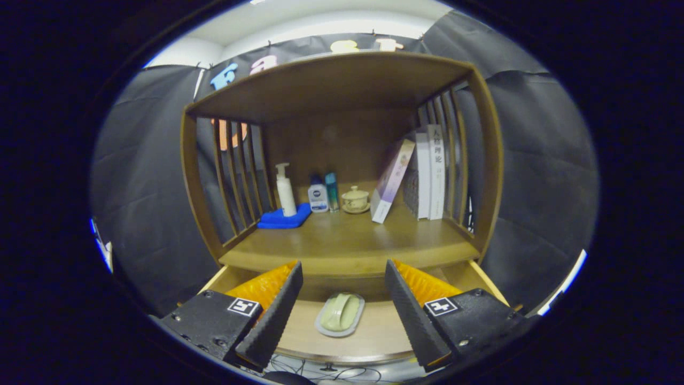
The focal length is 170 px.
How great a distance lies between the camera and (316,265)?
0.264 meters

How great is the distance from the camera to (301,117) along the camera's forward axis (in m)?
0.504

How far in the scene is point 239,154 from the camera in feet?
1.412

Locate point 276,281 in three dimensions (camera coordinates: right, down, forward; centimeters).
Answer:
(-5.3, 7.5, 10.5)

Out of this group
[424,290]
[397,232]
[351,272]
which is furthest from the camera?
[397,232]

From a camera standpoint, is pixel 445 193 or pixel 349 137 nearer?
pixel 445 193

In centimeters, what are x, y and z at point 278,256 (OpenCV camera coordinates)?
(-13.8, 14.2, 30.5)

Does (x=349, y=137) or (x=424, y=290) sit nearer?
(x=424, y=290)

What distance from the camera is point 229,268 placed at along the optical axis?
27.1 centimetres

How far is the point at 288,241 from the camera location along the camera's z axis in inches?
14.55

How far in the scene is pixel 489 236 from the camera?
0.651 feet

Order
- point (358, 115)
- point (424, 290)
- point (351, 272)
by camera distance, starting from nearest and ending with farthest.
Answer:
point (424, 290) → point (351, 272) → point (358, 115)

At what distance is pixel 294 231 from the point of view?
42.8 cm

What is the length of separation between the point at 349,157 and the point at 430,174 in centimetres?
26.6

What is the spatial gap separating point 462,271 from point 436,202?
0.203m

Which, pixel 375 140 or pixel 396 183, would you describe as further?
pixel 375 140

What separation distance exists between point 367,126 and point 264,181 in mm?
411

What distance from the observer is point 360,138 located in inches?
20.24

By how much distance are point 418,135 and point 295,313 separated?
0.510 meters

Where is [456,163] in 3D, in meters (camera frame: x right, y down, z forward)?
(0.243, -0.080, 0.322)

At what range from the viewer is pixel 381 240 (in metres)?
0.331

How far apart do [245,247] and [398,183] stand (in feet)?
1.312

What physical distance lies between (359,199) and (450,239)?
0.927ft
